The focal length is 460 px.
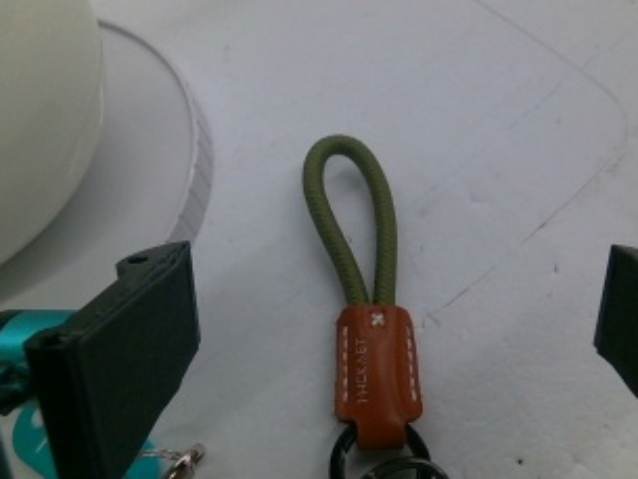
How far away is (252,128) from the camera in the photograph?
0.186 meters

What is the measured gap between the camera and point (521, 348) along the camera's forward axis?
139 millimetres

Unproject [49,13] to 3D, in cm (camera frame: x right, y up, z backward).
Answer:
(-6.0, 5.1, -10.6)

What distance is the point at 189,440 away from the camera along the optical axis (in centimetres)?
13.6

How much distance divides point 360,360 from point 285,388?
27 millimetres

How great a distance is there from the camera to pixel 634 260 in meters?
0.080

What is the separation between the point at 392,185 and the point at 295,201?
0.036 meters

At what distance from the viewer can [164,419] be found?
0.139 m

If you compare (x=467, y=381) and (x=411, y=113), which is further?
(x=411, y=113)

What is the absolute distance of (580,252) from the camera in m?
0.151

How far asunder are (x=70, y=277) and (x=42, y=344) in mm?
96

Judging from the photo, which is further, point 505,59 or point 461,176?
point 505,59

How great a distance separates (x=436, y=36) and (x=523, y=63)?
41mm

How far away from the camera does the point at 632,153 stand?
16.7 centimetres

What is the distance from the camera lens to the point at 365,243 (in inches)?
6.27

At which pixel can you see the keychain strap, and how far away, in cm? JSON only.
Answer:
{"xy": [369, 304], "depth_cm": 14.1}

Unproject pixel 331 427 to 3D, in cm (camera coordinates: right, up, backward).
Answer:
(0.4, -5.6, -13.4)

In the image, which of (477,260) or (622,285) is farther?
(477,260)
